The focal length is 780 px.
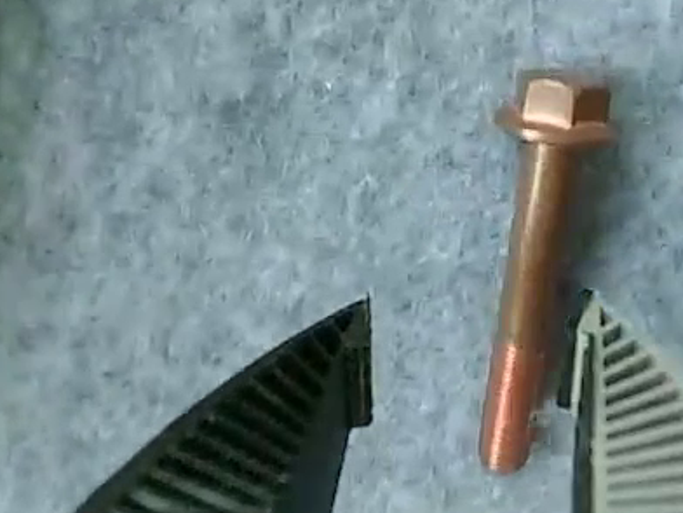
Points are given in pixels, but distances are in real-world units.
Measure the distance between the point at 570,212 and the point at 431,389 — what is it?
0.04 m

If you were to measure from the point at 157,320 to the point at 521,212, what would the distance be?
7.4 centimetres

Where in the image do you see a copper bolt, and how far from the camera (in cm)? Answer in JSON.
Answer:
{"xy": [537, 259], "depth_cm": 13.0}

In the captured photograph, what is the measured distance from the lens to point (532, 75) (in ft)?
0.40

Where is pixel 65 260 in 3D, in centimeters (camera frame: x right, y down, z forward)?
(-5.3, 0.1, 15.7)

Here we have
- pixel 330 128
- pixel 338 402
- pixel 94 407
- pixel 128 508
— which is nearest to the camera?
pixel 128 508

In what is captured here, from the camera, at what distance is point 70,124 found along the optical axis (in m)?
0.15

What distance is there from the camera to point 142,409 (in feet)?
0.54

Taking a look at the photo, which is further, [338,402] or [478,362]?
[478,362]

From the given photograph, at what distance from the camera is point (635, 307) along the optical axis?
137 mm

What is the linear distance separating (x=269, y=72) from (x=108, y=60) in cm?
2.9

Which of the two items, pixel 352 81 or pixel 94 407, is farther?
pixel 94 407

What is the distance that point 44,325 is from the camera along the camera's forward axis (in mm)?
163

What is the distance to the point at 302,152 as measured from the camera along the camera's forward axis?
0.463 feet

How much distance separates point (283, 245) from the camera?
147 mm

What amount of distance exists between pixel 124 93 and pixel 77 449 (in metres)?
0.07

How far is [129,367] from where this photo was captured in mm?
162

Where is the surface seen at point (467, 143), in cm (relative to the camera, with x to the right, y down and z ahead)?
(2.2, -2.0, 13.4)
